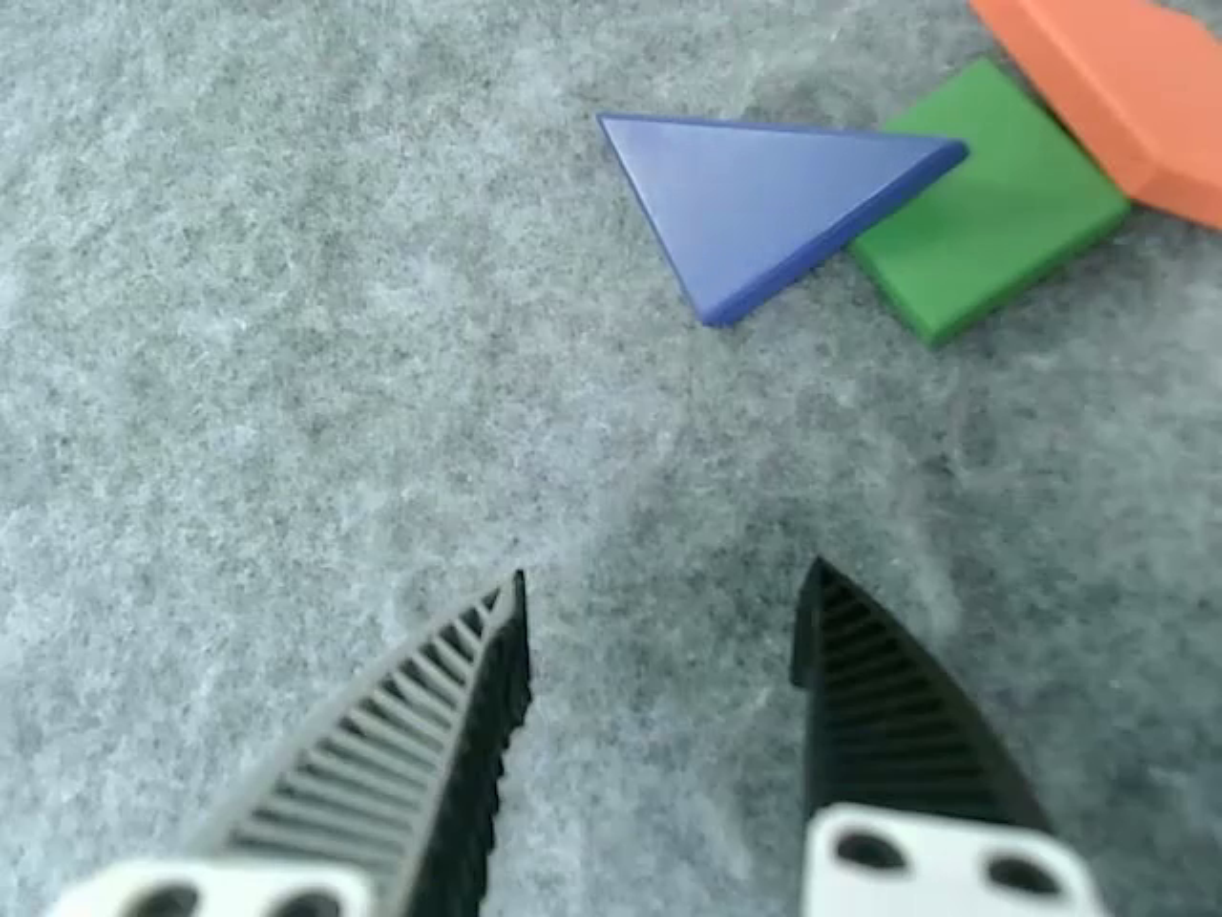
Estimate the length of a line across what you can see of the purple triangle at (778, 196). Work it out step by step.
True size ≈ 2.8 cm
Edges: (772, 297), (783, 127)
Size in the image = sqrt((783 - 772)^2 + (297 - 127)^2) = 170 px
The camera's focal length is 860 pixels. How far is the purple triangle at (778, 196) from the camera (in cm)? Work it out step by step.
Distance = focal length * true size / size in the image = 860 * 2.8 / 170 = 14.2 cm
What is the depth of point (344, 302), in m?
0.180
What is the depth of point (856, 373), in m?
0.150
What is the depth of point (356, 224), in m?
0.183
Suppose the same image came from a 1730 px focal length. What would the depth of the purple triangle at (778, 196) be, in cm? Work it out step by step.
Distance = focal length * true size / size in the image = 1730 * 2.8 / 170 = 28.5 cm
